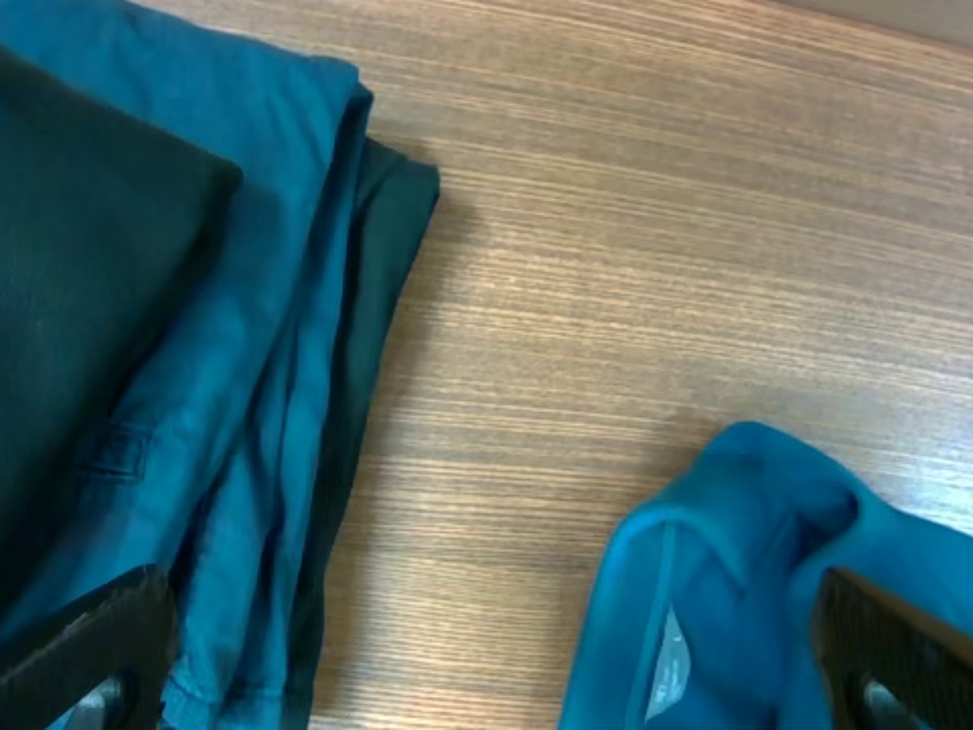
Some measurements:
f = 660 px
Operator: In an upside-down mirrored copy of this picture, flipped only top to bottom, which half holds the part of the blue fabric seen at [761, 538]: left or right?
Robot: Right.
Operator: If the blue fabric seen at [761, 538] were dragged vertically to the bottom of the photo, would the bottom-right quarter contain it?
Robot: Yes.
